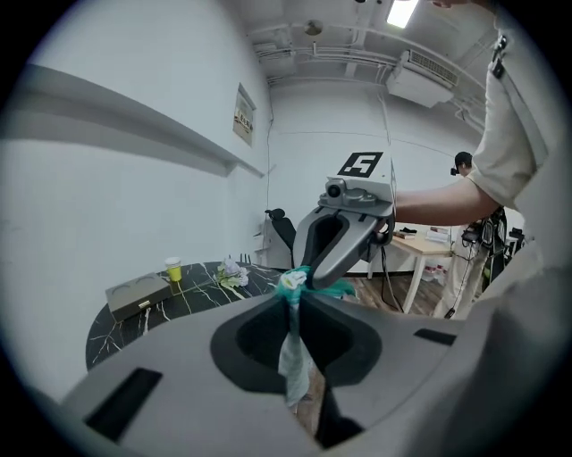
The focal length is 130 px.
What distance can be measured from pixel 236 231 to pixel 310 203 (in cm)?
105.9

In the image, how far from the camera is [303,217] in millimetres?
1886

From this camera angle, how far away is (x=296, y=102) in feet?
5.385

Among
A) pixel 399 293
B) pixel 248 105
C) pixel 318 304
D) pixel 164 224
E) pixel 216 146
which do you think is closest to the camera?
pixel 318 304

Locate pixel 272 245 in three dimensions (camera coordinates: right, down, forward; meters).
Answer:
(-0.246, 0.277, 1.950)

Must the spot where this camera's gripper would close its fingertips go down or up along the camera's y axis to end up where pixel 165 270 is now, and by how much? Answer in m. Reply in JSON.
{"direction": "down", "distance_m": 0.182}

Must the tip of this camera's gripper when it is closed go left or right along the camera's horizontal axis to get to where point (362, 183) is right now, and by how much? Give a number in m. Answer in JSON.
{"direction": "right", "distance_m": 0.080}

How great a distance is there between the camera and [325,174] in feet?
5.764

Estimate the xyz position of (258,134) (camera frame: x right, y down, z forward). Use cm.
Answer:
(-37.5, -115.4, 146.3)

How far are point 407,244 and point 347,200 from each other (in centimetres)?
143.3

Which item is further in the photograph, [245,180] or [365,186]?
[245,180]

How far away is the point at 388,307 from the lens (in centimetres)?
120.5

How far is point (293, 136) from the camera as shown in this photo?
174.0cm

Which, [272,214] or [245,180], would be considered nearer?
[245,180]

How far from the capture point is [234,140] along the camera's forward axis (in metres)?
0.973

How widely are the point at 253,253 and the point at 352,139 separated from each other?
6.826ft

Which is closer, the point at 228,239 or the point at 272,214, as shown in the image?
the point at 228,239

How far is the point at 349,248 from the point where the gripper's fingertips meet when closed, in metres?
0.061

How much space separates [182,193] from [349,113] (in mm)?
2316

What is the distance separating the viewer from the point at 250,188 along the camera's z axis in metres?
1.495

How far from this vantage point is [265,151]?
1.736m

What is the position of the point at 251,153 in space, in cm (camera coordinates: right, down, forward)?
(-39.9, -78.3, 131.2)

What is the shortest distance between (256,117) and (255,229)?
140.7 centimetres

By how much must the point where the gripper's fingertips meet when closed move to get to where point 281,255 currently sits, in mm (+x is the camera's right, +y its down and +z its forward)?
(-111, 372, 1854)

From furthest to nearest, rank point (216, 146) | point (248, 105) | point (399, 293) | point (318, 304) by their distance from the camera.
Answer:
1. point (399, 293)
2. point (248, 105)
3. point (216, 146)
4. point (318, 304)

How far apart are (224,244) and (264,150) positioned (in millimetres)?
1311

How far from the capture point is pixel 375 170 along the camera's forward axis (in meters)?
0.137
